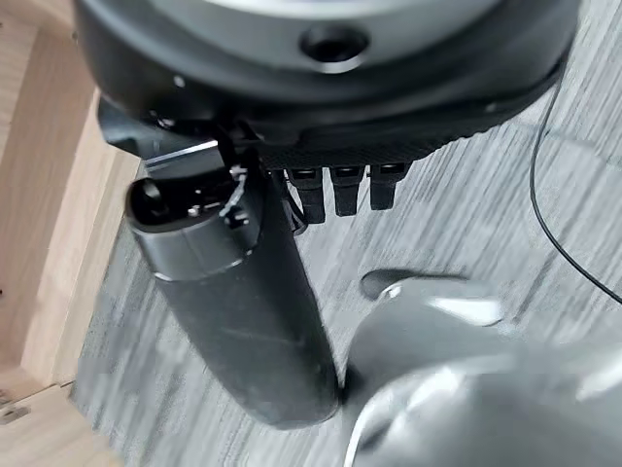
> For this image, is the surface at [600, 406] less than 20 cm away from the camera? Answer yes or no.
Yes
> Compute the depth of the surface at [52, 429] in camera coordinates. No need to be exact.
68 cm
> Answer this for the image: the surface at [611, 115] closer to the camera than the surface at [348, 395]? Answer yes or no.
No
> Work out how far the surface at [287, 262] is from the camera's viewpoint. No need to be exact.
7 cm
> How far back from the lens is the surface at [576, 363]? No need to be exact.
11 cm
